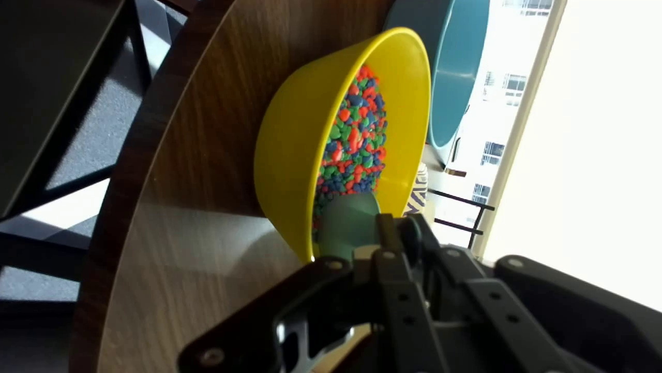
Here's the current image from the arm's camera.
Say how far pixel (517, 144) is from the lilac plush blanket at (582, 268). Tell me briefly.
I don't see a lilac plush blanket.

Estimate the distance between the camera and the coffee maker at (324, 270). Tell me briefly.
I don't see any coffee maker in this image.

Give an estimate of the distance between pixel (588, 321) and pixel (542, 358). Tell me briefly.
The distance separating pixel (588, 321) and pixel (542, 358) is roughly 3.9 cm.

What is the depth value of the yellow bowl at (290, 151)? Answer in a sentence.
The yellow bowl at (290, 151) lies at roughly 19.5 cm from the camera.

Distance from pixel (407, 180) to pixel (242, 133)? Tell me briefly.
Straight-line distance, pixel (242, 133) to pixel (407, 180): 16.1 cm.

